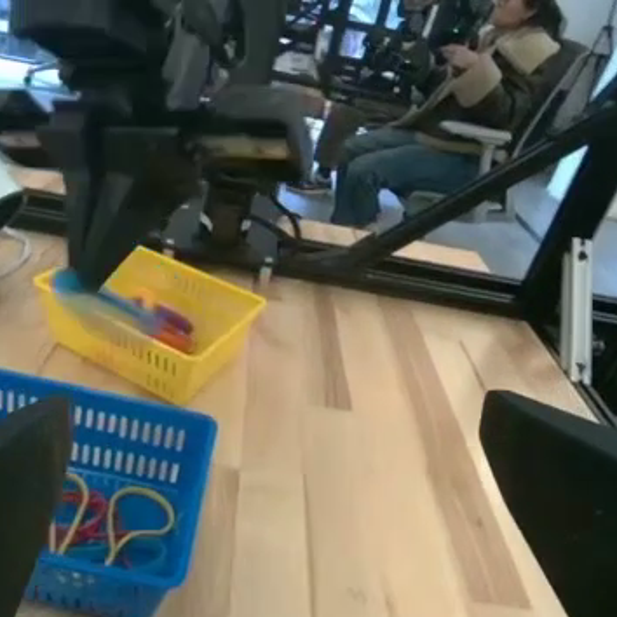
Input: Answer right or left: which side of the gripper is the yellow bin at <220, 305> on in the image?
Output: left
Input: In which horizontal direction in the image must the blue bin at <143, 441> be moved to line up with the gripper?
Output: right
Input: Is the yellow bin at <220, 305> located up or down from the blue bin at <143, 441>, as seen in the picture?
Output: up
